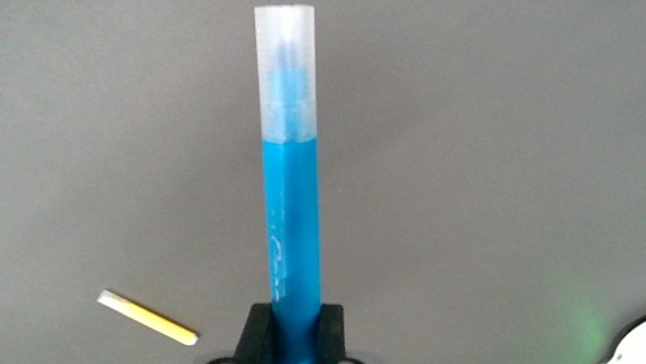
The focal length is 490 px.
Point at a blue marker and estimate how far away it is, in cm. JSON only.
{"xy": [285, 28], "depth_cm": 12.5}
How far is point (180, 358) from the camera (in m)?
0.663
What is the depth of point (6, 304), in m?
0.613
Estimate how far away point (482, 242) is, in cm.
54.3
